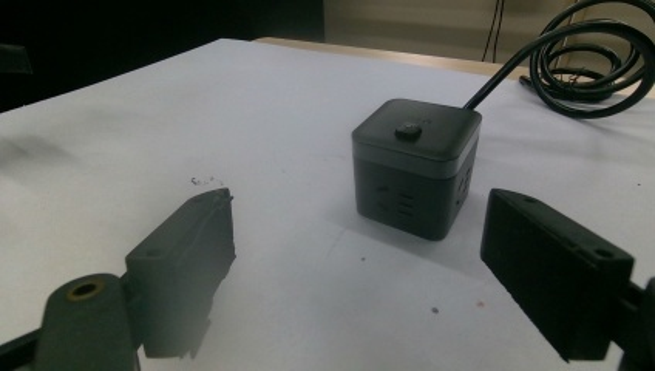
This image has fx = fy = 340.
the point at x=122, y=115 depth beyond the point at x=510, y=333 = 0.24 m
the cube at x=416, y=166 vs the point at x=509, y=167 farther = The point at x=509, y=167
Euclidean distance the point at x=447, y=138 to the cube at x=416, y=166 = 0.02 m
